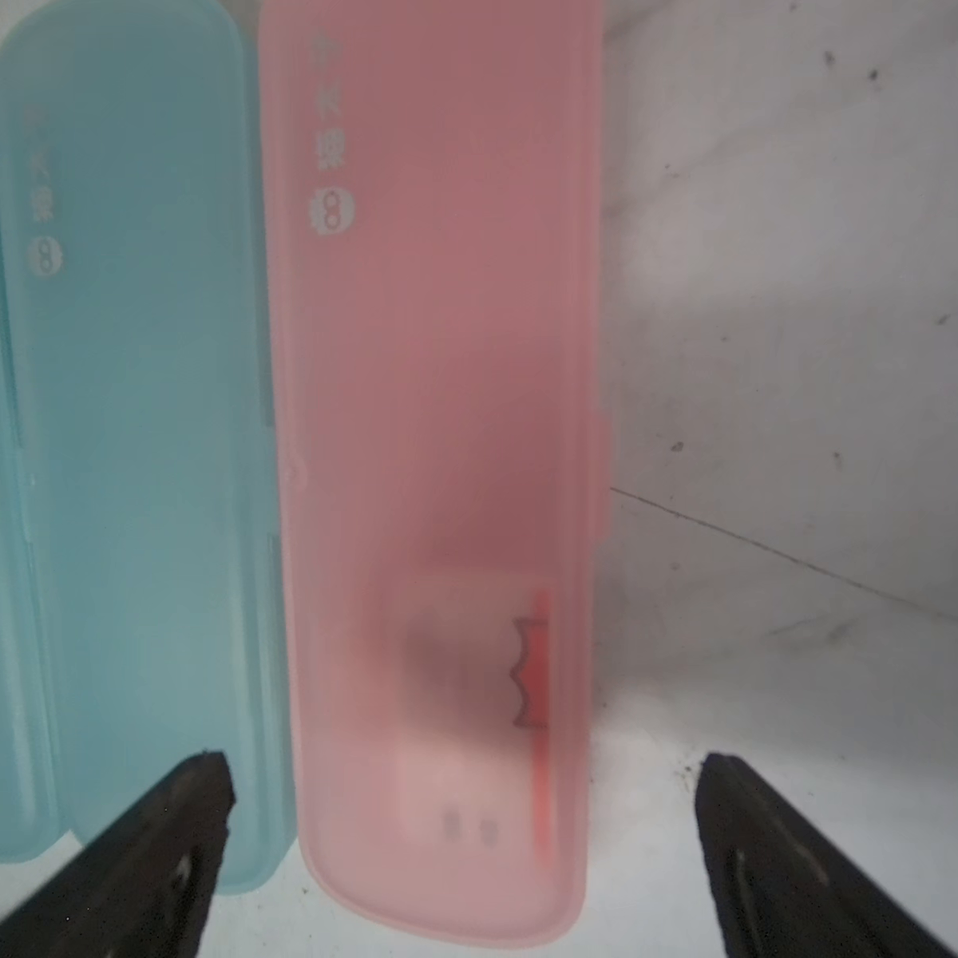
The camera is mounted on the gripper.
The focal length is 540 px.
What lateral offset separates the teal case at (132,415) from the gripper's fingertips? 9.1 cm left.
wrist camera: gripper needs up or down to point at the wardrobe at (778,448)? Not in view.
